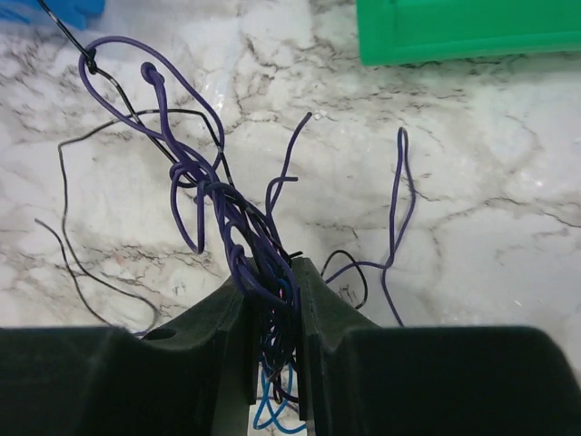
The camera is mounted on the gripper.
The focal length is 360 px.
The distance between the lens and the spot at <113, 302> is 244 millimetres.
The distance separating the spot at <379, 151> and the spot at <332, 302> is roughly 119 millimetres.
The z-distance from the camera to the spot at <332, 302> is 93 millimetres.
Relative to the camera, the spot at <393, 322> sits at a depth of 196 millimetres.
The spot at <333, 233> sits 201 millimetres from the camera.
